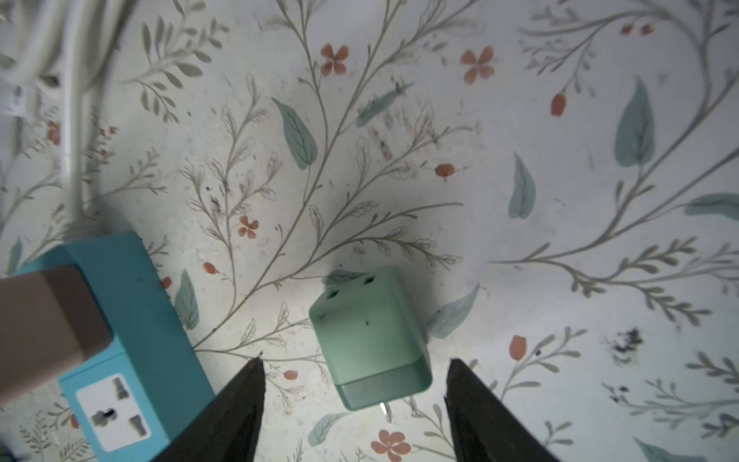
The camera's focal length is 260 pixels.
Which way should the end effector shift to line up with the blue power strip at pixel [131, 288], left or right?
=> Left, judging by the image.
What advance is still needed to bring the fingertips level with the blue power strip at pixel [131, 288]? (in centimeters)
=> About 5 cm, forward only.
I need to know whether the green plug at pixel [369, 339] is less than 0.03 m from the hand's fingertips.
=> yes
